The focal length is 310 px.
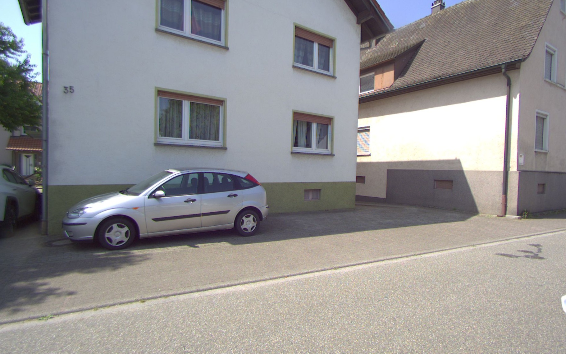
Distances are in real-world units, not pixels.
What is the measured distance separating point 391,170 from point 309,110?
6625mm

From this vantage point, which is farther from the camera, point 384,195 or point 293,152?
point 384,195

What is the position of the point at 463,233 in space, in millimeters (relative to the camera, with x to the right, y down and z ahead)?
(4629, 1399, 7881)

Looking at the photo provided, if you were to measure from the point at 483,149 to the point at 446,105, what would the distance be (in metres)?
2.33

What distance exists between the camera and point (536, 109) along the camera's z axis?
12.2 metres

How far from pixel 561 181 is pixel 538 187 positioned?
241 cm

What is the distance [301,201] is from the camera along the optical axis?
10633 millimetres

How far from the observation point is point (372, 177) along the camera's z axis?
16.2 meters

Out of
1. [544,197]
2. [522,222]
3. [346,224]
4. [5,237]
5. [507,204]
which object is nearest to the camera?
[5,237]

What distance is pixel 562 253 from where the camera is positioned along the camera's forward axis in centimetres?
616

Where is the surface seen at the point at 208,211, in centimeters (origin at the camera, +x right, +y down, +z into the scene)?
(-155, 68, 632)

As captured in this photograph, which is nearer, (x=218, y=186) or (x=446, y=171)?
(x=218, y=186)

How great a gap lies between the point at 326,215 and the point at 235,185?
12.8ft

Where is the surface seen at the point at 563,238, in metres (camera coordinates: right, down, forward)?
(7.01, 1.47, 7.71)

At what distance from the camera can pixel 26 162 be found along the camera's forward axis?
2915cm

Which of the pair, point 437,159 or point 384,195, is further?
point 384,195

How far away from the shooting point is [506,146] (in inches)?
443

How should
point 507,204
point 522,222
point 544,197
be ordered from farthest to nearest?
point 544,197
point 507,204
point 522,222

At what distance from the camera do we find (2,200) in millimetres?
6188

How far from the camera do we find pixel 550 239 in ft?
24.5

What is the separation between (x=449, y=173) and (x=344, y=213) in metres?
5.76

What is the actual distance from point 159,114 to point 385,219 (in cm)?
707

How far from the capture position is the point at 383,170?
15672mm
